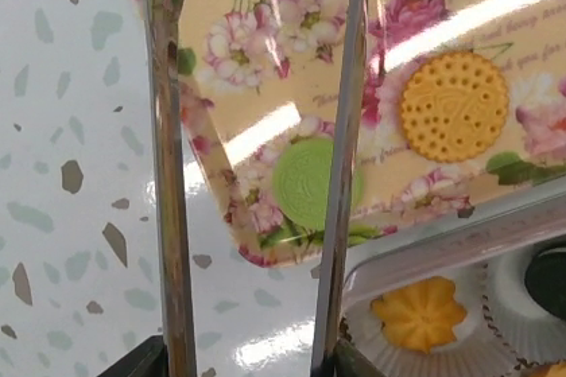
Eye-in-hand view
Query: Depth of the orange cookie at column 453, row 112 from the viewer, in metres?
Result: ~0.232 metres
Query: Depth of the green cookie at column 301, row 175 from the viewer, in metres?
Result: ~0.259 metres
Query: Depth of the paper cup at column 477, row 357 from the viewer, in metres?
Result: ~0.246 metres
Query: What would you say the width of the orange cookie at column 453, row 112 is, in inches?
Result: ~1.8 inches
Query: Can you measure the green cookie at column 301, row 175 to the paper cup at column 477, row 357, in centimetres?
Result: ~12.1 centimetres
